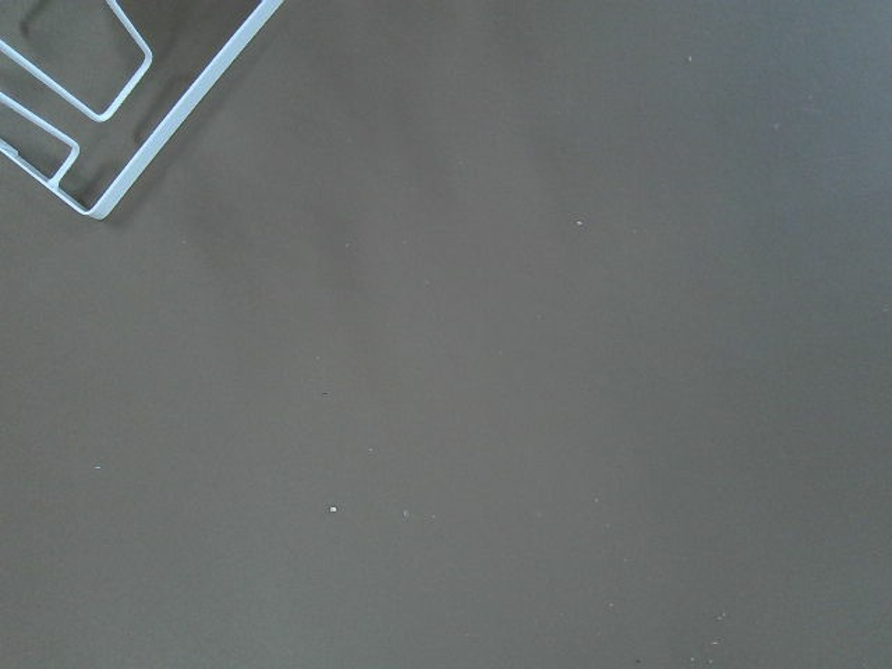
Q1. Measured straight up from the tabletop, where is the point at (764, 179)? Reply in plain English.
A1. Relative to the tabletop, the height of the point at (764, 179) is 0.0 cm.

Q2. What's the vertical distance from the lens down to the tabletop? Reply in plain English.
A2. The lens's height over the tabletop is 34.6 cm.

